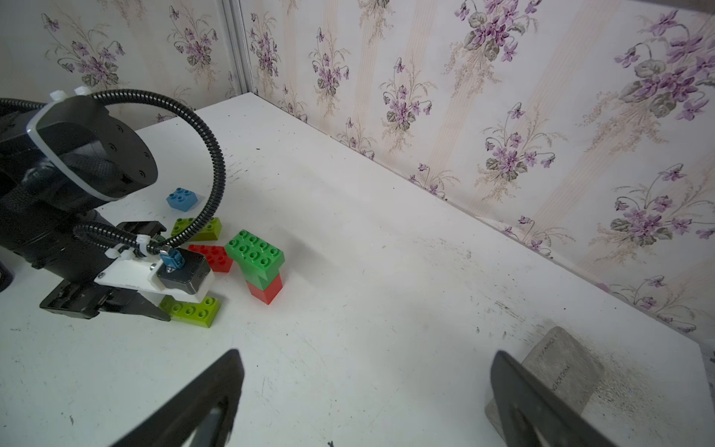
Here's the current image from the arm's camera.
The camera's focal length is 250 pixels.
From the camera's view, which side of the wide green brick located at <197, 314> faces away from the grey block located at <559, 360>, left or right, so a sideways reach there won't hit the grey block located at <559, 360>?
left
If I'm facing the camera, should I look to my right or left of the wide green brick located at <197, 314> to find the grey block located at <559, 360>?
left
